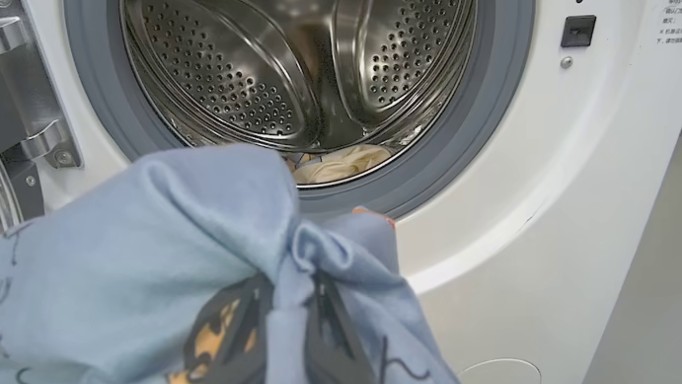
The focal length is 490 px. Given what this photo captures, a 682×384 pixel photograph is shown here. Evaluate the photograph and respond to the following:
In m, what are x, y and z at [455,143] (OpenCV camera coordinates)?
(0.088, -0.037, 0.388)

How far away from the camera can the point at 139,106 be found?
357mm

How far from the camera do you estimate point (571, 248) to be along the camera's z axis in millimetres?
431

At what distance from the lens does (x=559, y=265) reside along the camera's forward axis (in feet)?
1.447

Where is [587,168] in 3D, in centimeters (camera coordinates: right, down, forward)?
(18.9, -1.8, 38.9)

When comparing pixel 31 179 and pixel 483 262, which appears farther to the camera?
pixel 483 262

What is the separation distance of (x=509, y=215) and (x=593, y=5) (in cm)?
16.9

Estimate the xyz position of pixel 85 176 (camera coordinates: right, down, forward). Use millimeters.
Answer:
(-201, -12, 367)

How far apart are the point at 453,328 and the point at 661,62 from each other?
27.7cm

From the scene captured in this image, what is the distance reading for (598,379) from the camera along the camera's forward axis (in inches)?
24.39

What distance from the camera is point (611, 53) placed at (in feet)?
1.177

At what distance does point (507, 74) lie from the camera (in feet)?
1.191

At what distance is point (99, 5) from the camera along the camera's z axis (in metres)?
0.306

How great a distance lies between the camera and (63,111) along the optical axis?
335 mm

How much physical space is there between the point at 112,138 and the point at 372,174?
0.702 ft

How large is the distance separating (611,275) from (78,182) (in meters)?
0.465

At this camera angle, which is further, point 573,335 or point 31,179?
point 573,335

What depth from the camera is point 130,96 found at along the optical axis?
0.348 meters

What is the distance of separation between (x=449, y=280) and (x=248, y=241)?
369 millimetres
